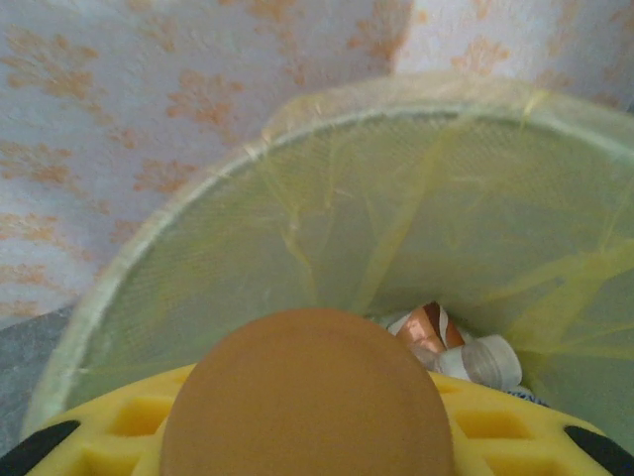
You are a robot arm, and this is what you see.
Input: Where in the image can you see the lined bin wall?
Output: (248, 228)
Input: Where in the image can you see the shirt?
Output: no shirt visible
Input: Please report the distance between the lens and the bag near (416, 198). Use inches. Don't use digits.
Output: eight inches
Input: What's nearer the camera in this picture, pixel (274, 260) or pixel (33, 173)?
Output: pixel (274, 260)
